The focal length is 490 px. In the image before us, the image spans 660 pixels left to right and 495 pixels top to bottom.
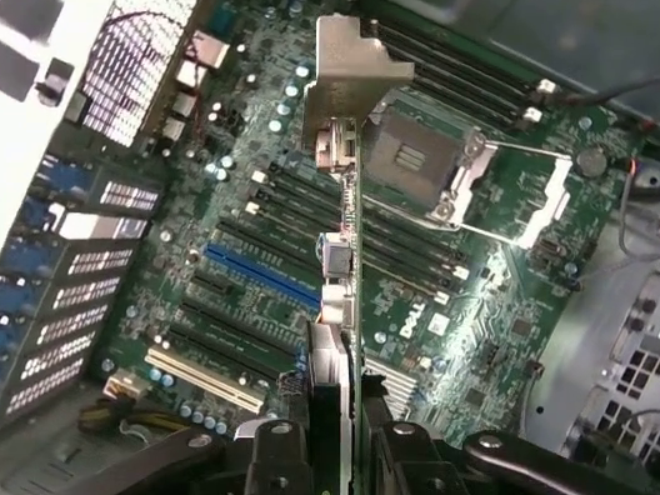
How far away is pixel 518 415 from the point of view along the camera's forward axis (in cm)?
35.3

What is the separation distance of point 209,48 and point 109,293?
17.2 centimetres

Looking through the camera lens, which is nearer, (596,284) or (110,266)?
(110,266)

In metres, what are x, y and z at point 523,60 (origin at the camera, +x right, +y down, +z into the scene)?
(0.131, -0.127, 0.340)

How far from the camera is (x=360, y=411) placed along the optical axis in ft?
0.44

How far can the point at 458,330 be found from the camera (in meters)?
0.35

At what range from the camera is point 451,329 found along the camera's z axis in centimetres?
34.8

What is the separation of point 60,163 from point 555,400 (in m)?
0.36

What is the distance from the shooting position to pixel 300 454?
0.321 ft

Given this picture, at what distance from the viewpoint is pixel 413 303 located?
347 mm

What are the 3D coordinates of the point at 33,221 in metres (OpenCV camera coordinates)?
(-0.137, -0.012, 0.219)

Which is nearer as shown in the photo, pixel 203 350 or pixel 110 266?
pixel 110 266

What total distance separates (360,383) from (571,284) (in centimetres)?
25.3

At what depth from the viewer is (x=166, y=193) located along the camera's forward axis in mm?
339

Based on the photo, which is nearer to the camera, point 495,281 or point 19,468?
point 19,468

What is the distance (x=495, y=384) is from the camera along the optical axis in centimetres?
35.1

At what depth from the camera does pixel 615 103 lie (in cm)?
33.9

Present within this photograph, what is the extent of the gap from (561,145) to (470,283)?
115 mm

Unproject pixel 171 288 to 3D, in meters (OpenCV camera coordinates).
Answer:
(-0.111, 0.029, 0.340)

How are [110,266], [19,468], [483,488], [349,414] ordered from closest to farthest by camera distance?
[483,488] → [349,414] → [19,468] → [110,266]

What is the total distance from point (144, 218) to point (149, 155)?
4.1 centimetres

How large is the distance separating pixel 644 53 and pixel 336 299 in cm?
24.5

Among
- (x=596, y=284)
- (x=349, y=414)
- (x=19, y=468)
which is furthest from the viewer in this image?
(x=596, y=284)
